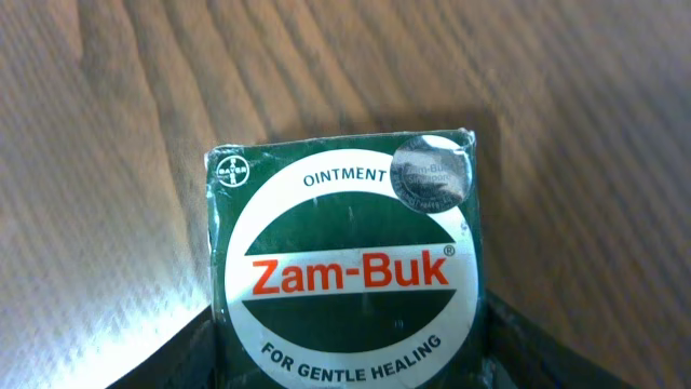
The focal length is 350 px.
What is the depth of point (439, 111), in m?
0.102
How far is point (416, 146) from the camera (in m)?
0.079
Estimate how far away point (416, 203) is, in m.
0.077
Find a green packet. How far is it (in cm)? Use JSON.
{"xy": [347, 242], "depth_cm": 7.6}
